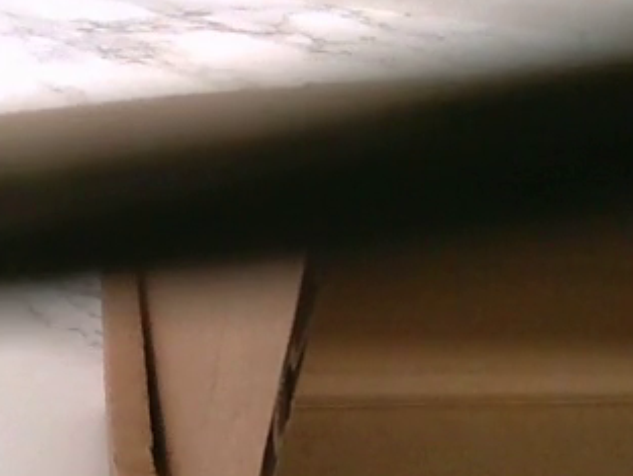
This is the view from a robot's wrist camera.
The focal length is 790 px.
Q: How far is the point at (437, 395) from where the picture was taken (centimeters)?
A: 24.0 centimetres.
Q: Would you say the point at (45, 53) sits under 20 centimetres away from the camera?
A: No.
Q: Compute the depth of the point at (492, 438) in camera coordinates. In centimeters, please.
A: 23.5 centimetres.
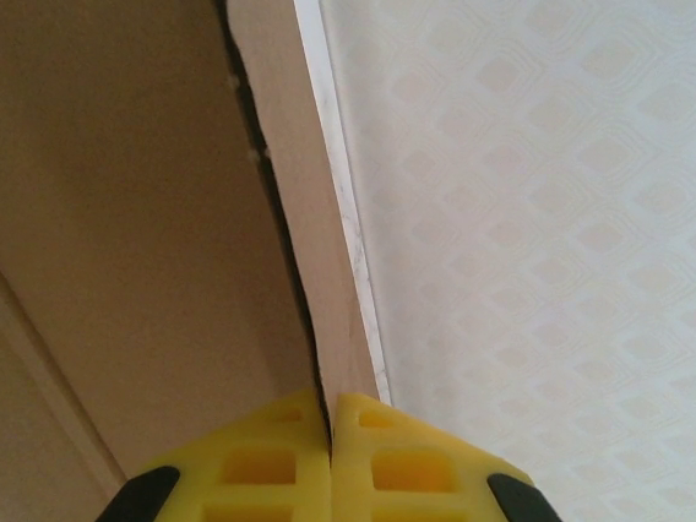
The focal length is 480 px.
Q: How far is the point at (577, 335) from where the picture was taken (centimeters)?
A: 41.8 centimetres.
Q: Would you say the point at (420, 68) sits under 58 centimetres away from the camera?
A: Yes.
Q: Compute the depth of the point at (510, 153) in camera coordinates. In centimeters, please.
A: 37.9 centimetres.
